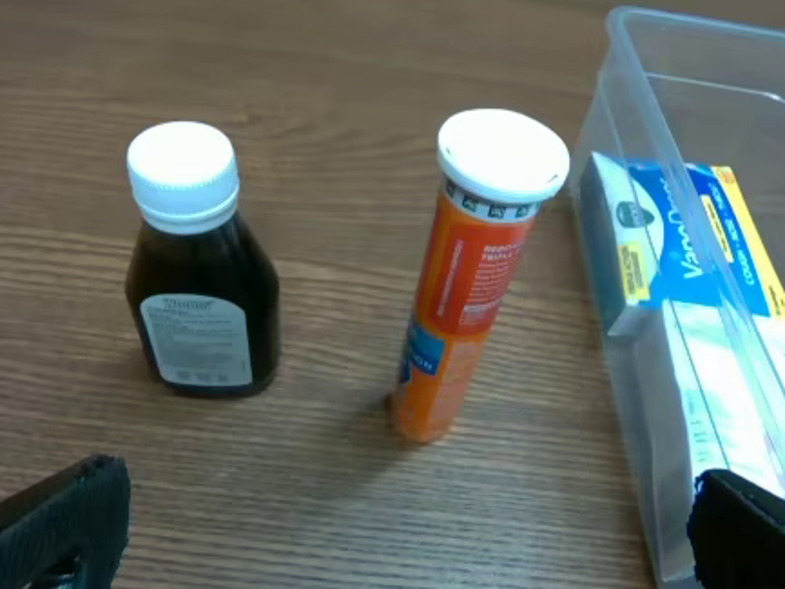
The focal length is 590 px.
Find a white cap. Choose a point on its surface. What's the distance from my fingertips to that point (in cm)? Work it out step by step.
Where the fingertips would meet: at (402, 491), depth ≈ 9.5 cm
White cap: at (182, 162), depth ≈ 16.5 cm
Ahead = object depth − fingertip depth = 16.5 − 9.5 = 7.0 cm
Right of the fingertips ≈ -6.3 cm
Down from the fingertips ≈ -6.8 cm
Distance = √(ahead² + right² + down²) = √(7.0² + (-6.3)² + (-6.8)²) = 11.6 cm
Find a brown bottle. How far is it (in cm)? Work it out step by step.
Pixel: (202, 278)
Edge pixels: (133, 259), (269, 259)
Span in the image = 269 − 133 = 136 px
Real span ≈ 4.3 cm
Depth = focal length × real span / span in the image = 590 × 4.3 / 136 = 18.7 cm
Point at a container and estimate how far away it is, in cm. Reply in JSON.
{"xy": [504, 156], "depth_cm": 14.5}
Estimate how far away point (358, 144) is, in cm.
36.7
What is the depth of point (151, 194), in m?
0.16
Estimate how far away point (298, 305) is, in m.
0.28
